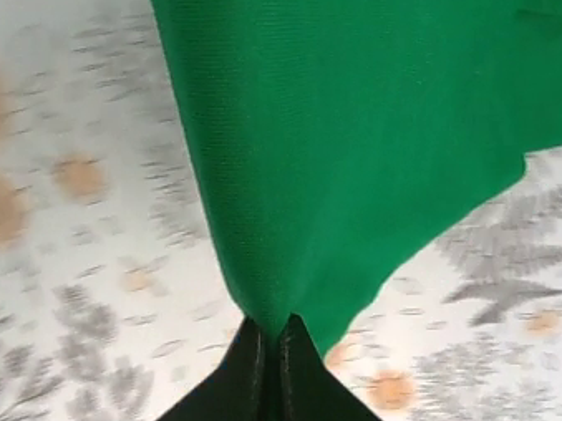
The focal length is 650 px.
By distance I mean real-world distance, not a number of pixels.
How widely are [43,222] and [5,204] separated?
0.016m

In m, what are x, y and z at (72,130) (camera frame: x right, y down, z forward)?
(-0.080, -0.031, 0.251)

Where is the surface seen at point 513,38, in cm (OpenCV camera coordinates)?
(9.3, -6.8, 26.3)

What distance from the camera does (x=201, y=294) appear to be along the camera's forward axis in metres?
0.278

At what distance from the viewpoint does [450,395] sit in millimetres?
315

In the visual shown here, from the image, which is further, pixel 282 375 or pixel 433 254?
pixel 433 254

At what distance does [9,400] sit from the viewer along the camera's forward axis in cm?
27.7

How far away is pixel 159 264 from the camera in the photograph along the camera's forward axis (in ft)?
0.891

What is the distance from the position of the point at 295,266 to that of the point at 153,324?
5.32 inches

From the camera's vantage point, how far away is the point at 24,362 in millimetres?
273

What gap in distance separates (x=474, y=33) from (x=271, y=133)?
12.9 cm

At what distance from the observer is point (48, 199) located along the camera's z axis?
0.257m

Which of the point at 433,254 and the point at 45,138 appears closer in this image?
the point at 45,138

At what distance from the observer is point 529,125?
27.7 centimetres

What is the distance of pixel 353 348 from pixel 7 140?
172mm

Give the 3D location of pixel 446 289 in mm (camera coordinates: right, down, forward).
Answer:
(76, 36, 298)

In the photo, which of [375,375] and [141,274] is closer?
[141,274]

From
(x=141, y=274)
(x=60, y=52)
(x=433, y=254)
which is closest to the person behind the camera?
(x=60, y=52)

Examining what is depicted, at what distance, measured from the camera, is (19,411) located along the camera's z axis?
279 millimetres

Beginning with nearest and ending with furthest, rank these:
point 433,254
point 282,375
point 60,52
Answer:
point 282,375 → point 60,52 → point 433,254

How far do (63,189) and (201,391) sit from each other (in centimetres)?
17.9

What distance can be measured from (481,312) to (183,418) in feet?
0.802

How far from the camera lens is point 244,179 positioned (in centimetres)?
16.0
